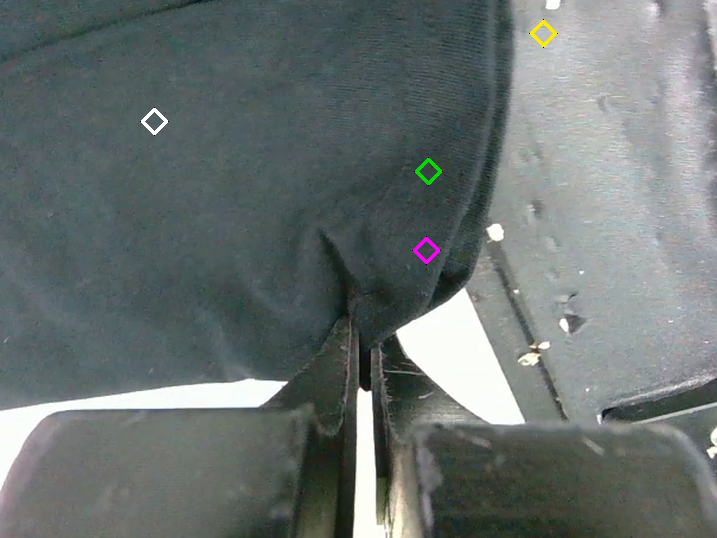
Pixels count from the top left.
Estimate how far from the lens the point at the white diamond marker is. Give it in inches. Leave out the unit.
5.1
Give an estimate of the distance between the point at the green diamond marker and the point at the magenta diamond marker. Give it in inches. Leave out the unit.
0.8
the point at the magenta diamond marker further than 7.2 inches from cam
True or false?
false
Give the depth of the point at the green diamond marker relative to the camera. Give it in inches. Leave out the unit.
4.8
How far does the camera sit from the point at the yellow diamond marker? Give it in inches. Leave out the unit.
4.2
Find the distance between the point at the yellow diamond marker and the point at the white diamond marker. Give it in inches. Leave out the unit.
4.1
